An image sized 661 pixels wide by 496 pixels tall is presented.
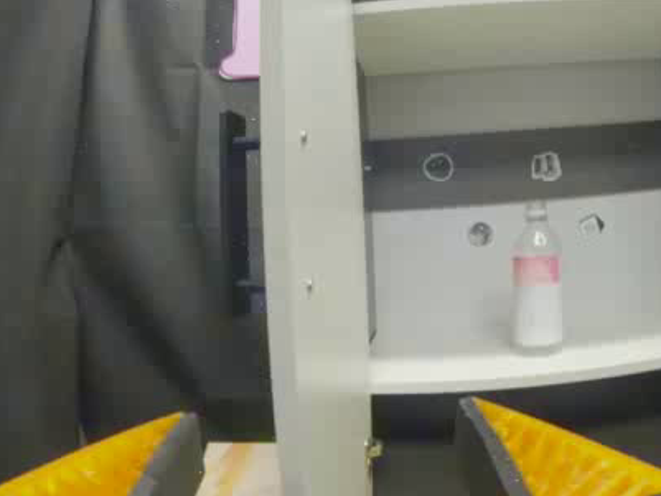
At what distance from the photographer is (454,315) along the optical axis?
2.736ft

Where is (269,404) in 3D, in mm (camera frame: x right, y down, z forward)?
(-127, 392, 1101)

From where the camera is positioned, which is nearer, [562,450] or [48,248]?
[562,450]

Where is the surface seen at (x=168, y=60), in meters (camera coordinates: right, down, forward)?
(-0.390, -0.499, 1.139)

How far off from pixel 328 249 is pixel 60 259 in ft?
2.94

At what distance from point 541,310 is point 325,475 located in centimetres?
38.3

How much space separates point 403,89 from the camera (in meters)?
0.82

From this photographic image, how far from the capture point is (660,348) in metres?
0.54

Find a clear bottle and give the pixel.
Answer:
[536, 279]

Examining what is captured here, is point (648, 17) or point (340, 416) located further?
point (648, 17)

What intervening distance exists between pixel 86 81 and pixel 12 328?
68.9cm

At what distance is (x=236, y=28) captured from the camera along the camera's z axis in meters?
1.14

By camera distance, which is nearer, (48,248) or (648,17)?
(648,17)

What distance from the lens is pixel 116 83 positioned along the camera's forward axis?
44.15 inches

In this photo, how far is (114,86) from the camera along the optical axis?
112.1 centimetres

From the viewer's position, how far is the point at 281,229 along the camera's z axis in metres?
0.28

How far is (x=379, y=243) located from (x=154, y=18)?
87.2 centimetres

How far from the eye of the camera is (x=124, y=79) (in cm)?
112.1
